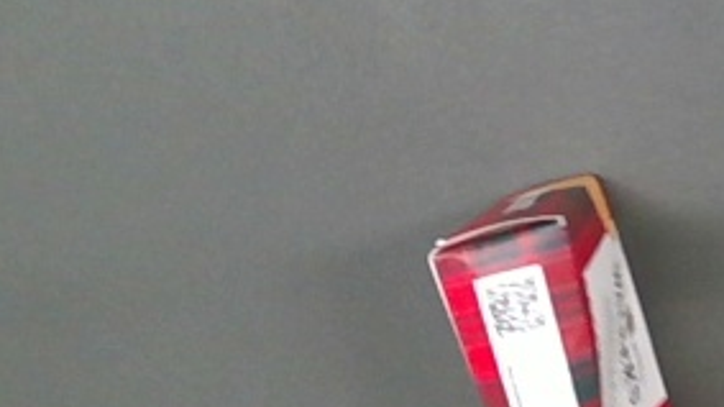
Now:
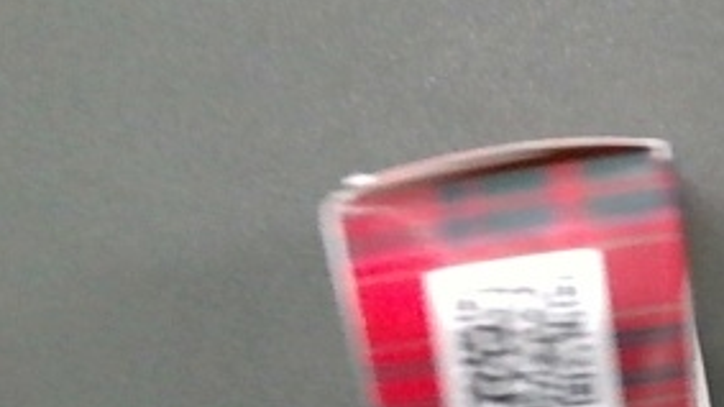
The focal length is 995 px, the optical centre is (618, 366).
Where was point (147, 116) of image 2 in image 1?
[304, 175]
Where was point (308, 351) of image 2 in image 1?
[410, 298]
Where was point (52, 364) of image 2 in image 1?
[269, 319]
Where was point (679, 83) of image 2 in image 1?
[600, 126]
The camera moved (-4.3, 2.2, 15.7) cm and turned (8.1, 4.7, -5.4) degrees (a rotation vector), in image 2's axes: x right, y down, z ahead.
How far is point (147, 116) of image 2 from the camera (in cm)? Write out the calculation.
Match in image 1: (304, 175)
Lens distortion: small
With the camera's turn undone = (304, 175) rotated by (-8.1, -4.7, 5.4) degrees = (232, 282)
Shift in y = 282 - 116 = 166 px
Pixels from centre = 282 - 366 = -84 px
Depth = (focal length * move down - pixels from centre * move ahead) / shift = (995 * 2.2 - (-84) * 15.7) / 166 = (2189 - (-1318.8)) / 166 = 3507.8 / 166 = 21.1 cm
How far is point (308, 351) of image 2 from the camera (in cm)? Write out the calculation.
Match in image 1: (410, 298)
Lens distortion: small
With the camera's turn undone = (410, 298) rotated by (-8.1, -4.7, 5.4) degrees = (324, 415)
Shift in y = 415 - 351 = 64 px
Pixels from centre = 415 - 366 = 49 px
Depth = (focal length * move down - pixels from centre * move ahead) / shift = (995 * 2.2 - 49 * 15.7) / 64 = (2189 - 769.3) / 64 = 1419.7 / 64 = 22.2 cm
